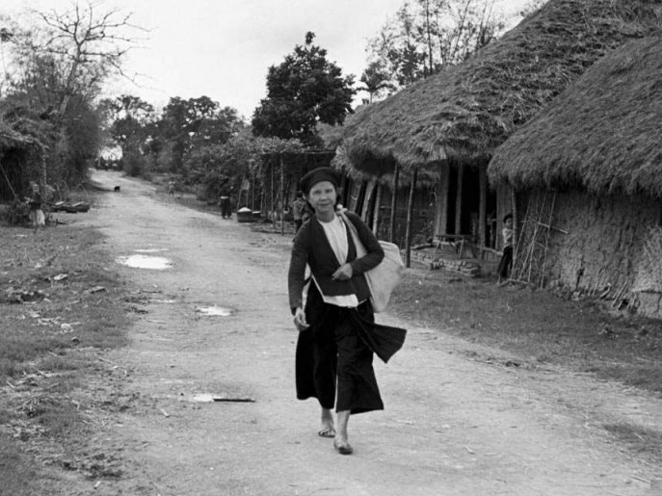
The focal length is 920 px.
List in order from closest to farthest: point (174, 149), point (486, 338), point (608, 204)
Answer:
1. point (486, 338)
2. point (608, 204)
3. point (174, 149)

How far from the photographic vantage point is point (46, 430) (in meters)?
5.51

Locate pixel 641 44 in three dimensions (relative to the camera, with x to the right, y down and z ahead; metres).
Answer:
(4.74, -3.10, 14.14)

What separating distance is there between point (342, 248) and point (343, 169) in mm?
18853

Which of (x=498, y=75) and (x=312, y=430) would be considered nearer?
(x=312, y=430)

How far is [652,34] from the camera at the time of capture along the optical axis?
17.2m

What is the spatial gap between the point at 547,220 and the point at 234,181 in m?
26.3

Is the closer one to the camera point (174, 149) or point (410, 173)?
point (410, 173)

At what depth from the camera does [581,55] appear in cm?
1656

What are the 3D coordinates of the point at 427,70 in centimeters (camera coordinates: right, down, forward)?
(360, -663, 3446)

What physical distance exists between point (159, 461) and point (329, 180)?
1.88 meters

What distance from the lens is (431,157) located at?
15.1 meters

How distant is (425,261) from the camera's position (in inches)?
709

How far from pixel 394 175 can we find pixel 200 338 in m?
12.0

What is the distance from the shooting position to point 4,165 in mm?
28520

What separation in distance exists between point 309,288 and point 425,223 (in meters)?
15.7

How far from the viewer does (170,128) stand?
78.8 meters

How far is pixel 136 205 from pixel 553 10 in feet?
76.4

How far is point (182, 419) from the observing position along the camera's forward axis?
5933 millimetres

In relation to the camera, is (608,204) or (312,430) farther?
(608,204)

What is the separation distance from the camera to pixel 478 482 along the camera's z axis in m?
4.77

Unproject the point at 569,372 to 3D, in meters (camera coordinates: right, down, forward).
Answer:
(2.12, 1.10, 8.19)

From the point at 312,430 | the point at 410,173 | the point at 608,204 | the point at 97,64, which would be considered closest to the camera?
the point at 312,430
